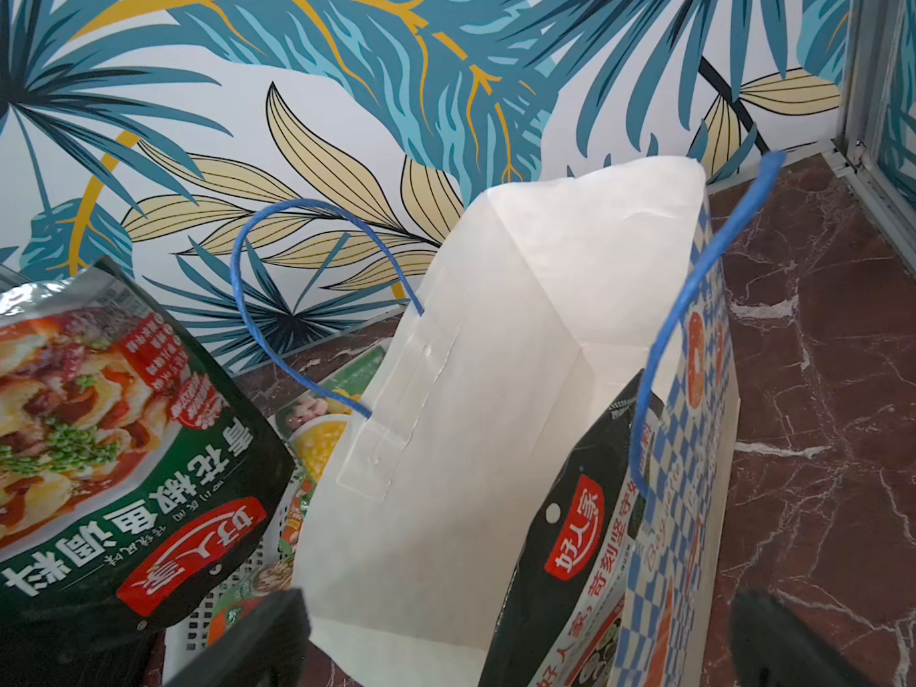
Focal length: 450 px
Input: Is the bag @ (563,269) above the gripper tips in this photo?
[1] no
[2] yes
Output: 2
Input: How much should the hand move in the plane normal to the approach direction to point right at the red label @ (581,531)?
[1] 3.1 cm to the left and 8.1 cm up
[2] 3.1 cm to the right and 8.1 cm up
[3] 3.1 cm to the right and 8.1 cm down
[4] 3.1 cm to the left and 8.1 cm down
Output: 3
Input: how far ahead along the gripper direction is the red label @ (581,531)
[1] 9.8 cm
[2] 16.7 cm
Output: 1
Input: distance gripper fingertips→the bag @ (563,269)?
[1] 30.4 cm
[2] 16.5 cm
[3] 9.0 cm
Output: 1
